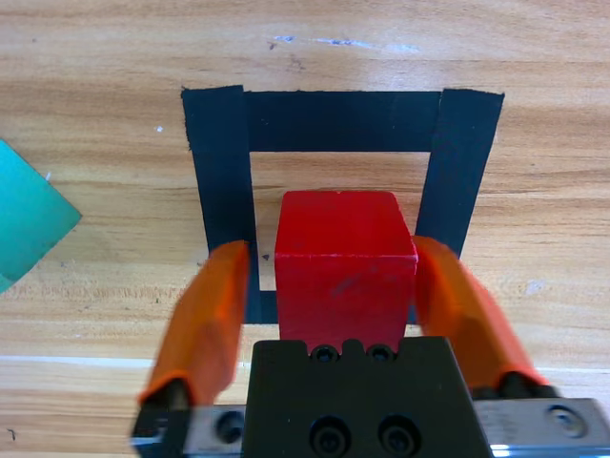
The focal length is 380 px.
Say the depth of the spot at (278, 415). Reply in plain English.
From the lens, the spot at (278, 415) is about 2.5 in away.
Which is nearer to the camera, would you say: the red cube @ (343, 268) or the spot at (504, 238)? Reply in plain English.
Of the spot at (504, 238) and the red cube @ (343, 268), the one nearer the lens is the red cube @ (343, 268).
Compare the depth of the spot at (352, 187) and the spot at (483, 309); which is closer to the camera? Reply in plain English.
Comparing the spot at (352, 187) with the spot at (483, 309), the nearer to the camera is the spot at (483, 309).
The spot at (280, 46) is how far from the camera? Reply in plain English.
Seen from the camera, the spot at (280, 46) lies at a depth of 4.4 in.
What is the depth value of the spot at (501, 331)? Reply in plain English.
The spot at (501, 331) has a depth from the camera of 3.7 in.
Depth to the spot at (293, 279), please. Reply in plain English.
The spot at (293, 279) sits 4.2 in from the camera.
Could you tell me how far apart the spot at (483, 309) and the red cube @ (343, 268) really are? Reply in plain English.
The distance separating the spot at (483, 309) and the red cube @ (343, 268) is roughly 1.5 in.
